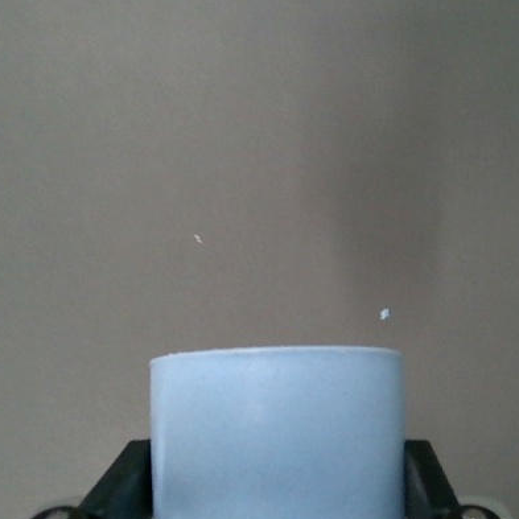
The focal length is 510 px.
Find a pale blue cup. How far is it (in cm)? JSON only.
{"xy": [277, 441], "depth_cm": 11.4}
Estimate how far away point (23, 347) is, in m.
0.38
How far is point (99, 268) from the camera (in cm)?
37.7
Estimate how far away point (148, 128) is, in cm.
37.6
